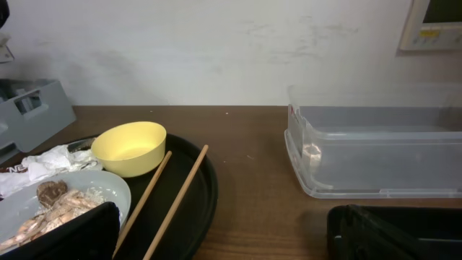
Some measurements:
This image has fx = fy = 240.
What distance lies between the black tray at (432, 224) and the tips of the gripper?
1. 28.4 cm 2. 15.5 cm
1. 28.4 cm
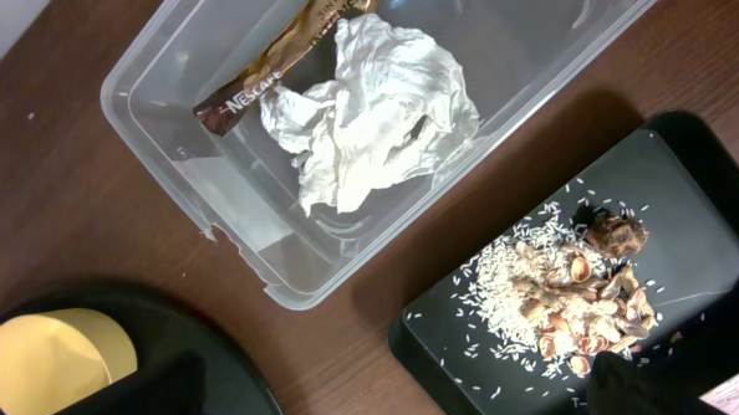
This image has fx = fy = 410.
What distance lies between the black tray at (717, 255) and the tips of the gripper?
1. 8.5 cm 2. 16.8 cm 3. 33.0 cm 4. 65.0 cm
3. 33.0 cm
